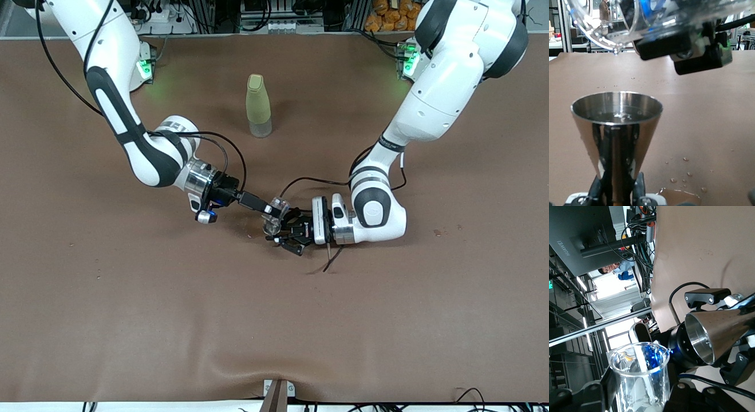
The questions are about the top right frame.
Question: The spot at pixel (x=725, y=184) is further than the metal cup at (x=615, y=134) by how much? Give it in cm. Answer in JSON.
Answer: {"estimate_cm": 16.6}

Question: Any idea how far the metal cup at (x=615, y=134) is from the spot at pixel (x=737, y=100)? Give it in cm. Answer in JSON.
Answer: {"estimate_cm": 48.3}

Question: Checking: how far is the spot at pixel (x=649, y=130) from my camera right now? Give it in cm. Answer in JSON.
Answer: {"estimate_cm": 10.0}

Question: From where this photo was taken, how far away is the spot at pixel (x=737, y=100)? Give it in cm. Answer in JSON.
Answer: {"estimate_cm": 52.7}

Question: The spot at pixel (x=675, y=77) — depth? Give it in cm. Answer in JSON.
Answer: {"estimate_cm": 73.3}

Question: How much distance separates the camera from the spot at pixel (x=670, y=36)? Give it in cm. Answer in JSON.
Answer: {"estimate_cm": 16.6}

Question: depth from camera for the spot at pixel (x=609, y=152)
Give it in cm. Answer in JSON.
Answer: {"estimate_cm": 9.7}

